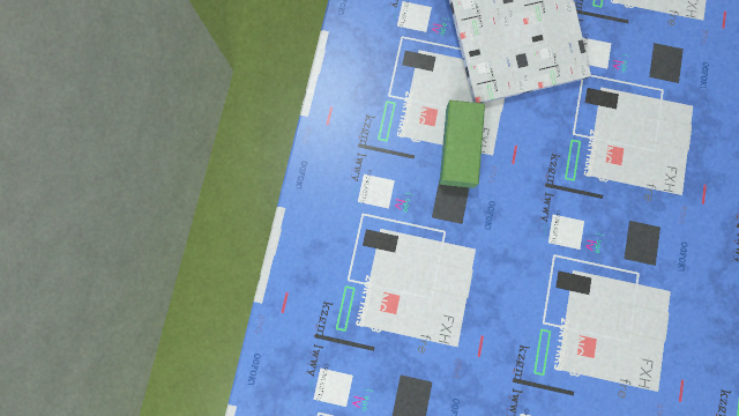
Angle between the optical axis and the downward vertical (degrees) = 9°
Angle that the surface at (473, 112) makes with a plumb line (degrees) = 90°
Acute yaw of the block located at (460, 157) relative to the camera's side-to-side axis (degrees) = 84°
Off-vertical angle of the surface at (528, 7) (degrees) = 80°
